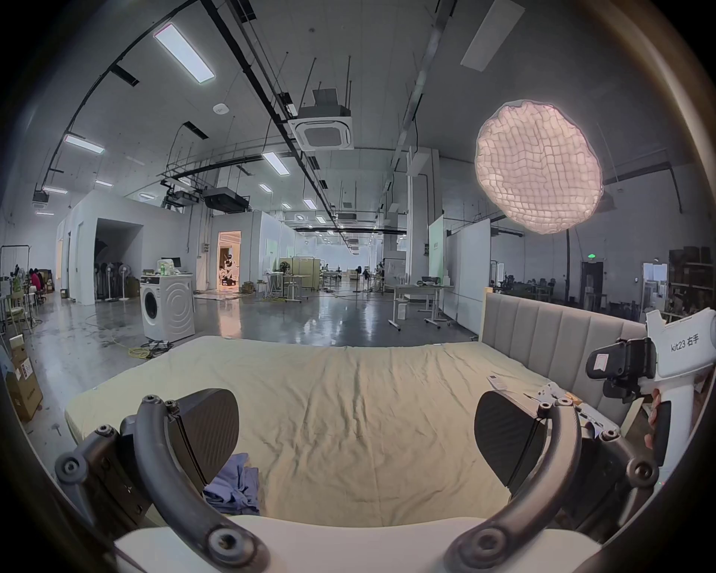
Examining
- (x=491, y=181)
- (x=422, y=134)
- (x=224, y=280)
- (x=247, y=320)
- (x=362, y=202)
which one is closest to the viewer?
(x=491, y=181)

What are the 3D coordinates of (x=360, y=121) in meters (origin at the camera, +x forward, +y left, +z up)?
(4.865, -0.061, 4.751)

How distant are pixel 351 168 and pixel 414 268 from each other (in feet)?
15.23

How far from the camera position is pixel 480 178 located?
1.18 metres

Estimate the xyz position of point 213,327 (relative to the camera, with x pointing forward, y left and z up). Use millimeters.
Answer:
(2918, 2358, -660)

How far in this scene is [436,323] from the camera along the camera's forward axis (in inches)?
147.68

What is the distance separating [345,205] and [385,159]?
2.58m

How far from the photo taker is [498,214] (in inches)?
311.03

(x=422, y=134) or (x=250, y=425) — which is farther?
(x=422, y=134)

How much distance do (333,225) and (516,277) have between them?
8652 millimetres

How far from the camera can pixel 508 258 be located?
329.63 inches

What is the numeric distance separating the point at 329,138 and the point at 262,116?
3.15m

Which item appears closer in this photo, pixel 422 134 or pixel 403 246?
pixel 422 134

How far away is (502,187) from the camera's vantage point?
3.560ft

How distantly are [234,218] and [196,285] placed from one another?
9.411 feet

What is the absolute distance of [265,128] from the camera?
4.76 metres

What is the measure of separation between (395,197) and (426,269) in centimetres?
321.5

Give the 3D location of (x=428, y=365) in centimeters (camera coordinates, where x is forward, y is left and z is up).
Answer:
(101.2, -36.3, -40.3)

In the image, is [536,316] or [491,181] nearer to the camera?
[536,316]

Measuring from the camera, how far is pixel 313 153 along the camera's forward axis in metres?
6.66

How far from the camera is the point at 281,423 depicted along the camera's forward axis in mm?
540

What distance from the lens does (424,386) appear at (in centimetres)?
79.9

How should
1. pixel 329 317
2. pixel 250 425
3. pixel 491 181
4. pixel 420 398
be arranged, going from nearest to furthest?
pixel 250 425 < pixel 420 398 < pixel 491 181 < pixel 329 317
